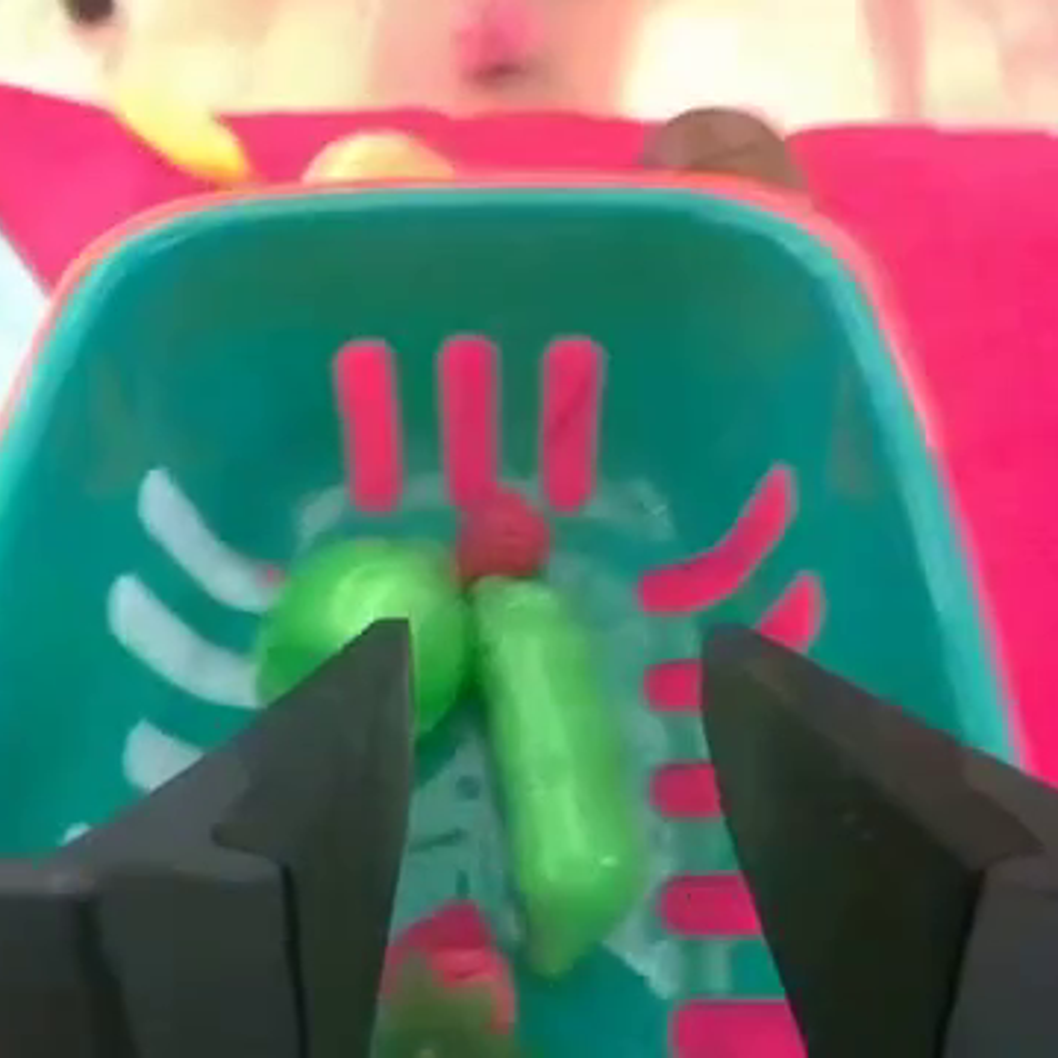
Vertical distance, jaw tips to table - 13.5 cm
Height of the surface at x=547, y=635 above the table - 3.0 cm
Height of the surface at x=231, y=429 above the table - 4.4 cm
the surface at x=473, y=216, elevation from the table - 8.6 cm
